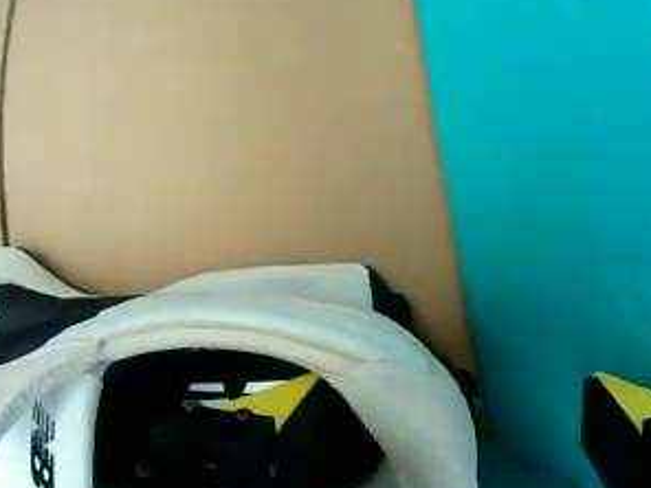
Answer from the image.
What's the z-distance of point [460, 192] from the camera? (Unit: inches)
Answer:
7.2
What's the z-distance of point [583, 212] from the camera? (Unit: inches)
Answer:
4.1
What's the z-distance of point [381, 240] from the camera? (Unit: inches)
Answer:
7.7
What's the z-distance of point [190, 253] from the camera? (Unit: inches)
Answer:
7.4
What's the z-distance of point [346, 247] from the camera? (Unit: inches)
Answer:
7.7
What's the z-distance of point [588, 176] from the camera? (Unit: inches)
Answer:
4.0
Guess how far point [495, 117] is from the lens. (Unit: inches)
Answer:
5.6
